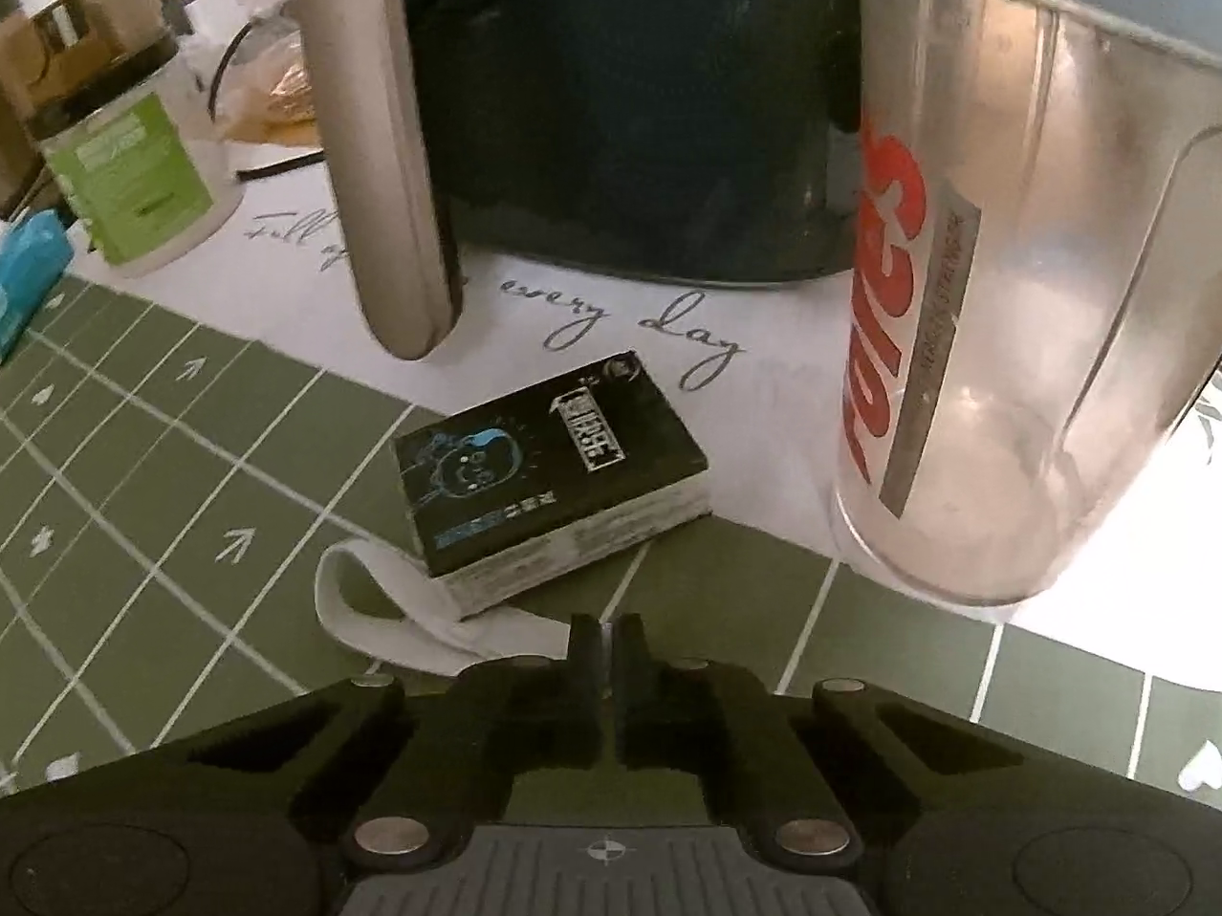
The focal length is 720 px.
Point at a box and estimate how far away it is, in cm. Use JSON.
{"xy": [568, 470], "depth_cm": 16.1}
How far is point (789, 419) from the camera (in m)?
0.193
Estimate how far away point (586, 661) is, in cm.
11.4
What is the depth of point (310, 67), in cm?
14.0
